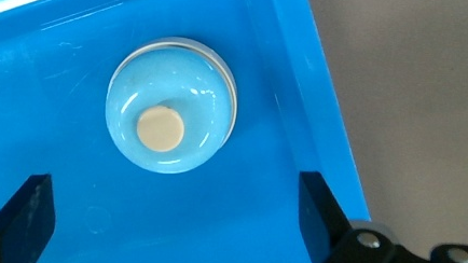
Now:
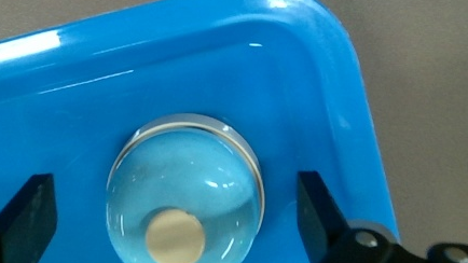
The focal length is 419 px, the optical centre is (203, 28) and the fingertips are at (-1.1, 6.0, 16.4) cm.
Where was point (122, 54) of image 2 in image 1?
out of view
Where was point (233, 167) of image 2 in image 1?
[209, 77]
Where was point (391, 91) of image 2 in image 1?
[340, 6]
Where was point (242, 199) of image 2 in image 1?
[216, 103]
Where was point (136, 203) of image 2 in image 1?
[128, 104]
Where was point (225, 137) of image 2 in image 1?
[202, 53]
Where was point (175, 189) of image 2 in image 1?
[160, 92]
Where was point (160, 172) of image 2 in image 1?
[146, 81]
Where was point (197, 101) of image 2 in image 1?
[178, 26]
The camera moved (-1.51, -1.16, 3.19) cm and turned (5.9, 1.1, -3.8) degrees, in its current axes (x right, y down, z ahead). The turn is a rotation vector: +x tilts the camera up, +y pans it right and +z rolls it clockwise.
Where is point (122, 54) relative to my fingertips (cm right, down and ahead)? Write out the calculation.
Match in image 1: out of view, so can't triangulate
Estimated depth ≈ 15.6 cm
Right of the camera = (x - centre x) × depth / focal length = (122 - 203) × 15.6 / 419 = -3.0 cm
Down from the camera = (y - centre y) × depth / focal length = (54 - 28) × 15.6 / 419 = 1.0 cm
From the fingertips = (right, down, depth) - fingertips = (-3.0, 1.0, 15.6) - (-1.1, 6.0, 16.4) = (-1.9, -5.0, -0.8) cm
Would closing now pinch that exact spot? no
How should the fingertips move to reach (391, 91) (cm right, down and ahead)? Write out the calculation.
Match in image 1: (340, 6)
Lens distortion: small
Corrected for the turn = (340, 6) rotated by (-5.9, -1.1, 3.8) degrees = (331, 58)
Parallax in x = 331 - 391 = -60 px
Pixels from centre = 331 - 203 = 128 px
Depth = (focal length × move right - pixels from centre × move ahead) / parallax = (419 × (-1.51) - 128 × 3.19) / (-60) = (-632.69 - 408.32) / (-60) = -1041.01 / (-60) = 17.4 cm
Right of the camera = (x - centre x) × depth / focal length = (391 - 203) × 17.4 / 419 = 7.8 cm
Down from the camera = (y - centre y) × depth / focal length = (91 - 28) × 17.4 / 419 = 2.6 cm
From the fingertips = (right, down, depth) - fingertips = (7.8, 2.6, 17.4) - (-1.1, 6.0, 16.4) = (8.9, -3.4, 1.0) cm
Would closing now pinch that exact spot? no
